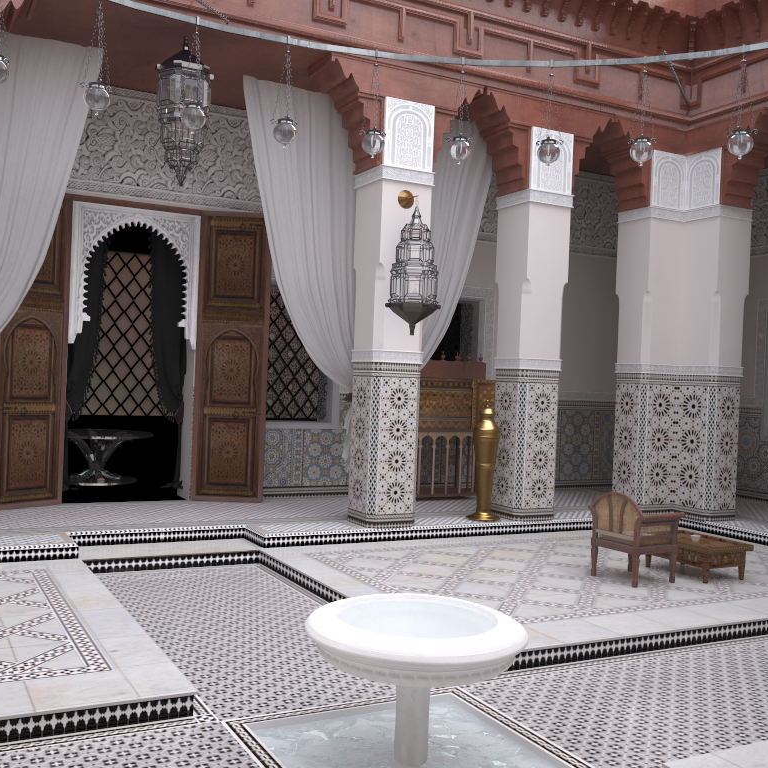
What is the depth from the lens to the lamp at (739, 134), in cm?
290.2
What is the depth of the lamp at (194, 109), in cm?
284.7
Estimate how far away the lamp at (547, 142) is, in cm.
310.4
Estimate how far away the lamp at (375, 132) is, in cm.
307.3
